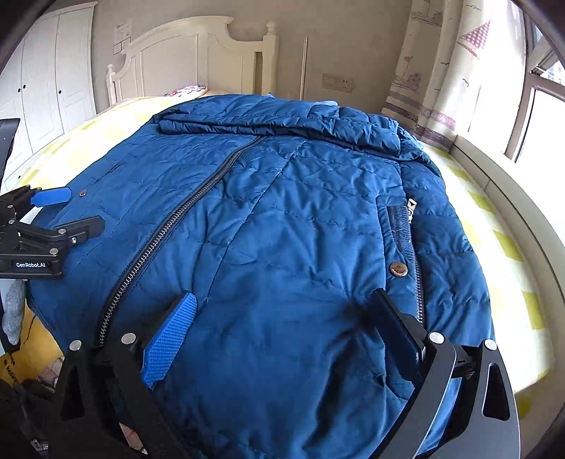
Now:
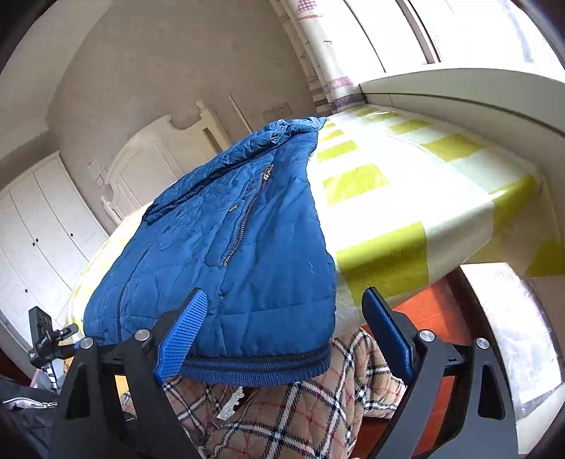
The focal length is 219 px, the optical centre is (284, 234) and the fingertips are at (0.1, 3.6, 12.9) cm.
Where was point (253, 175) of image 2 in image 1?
[386, 194]
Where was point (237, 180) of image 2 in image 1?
[366, 187]
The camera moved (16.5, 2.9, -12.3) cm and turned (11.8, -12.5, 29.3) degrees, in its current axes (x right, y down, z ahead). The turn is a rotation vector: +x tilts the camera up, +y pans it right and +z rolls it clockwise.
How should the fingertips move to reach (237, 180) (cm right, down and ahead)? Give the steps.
Match in image 1: (366, 187)
Lens distortion: small
Corrected for the turn = (366, 187) rotated by (-11.8, 12.5, -29.3) degrees = (394, 181)
Disparity in x = 394 - 237 = 157 px
Pixels from centre = 394 - 284 = 110 px
Depth = (focal length * move right - pixels from centre * move ahead) / disparity = (219 * 16.5 - 110 * (-12.3)) / 157 = (3613.5 - (-1353)) / 157 = 4966.5 / 157 = 31.6 cm
Right of the camera: about -7.0 cm
Down from the camera: about -8.1 cm
From the fingertips = (right, down, depth) - fingertips = (-7.0, -8.1, 31.6) - (0.1, 3.6, 12.9) = (-7.1, -11.7, 18.7) cm
Is that point where the fingertips would close? no
